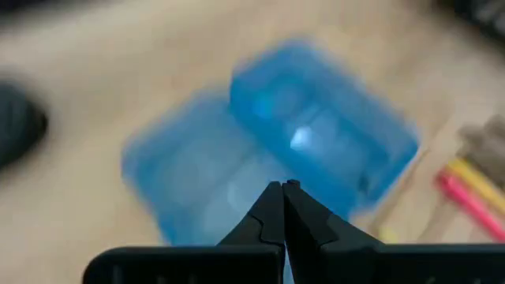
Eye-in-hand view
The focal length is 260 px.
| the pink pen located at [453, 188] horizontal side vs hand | right |
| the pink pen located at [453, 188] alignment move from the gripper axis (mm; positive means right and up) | [226, -96] |
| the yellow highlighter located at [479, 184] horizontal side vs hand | right |
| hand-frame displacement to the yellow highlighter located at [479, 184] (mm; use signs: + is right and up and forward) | [262, -94, 177] |
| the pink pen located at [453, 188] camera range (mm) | 302 |
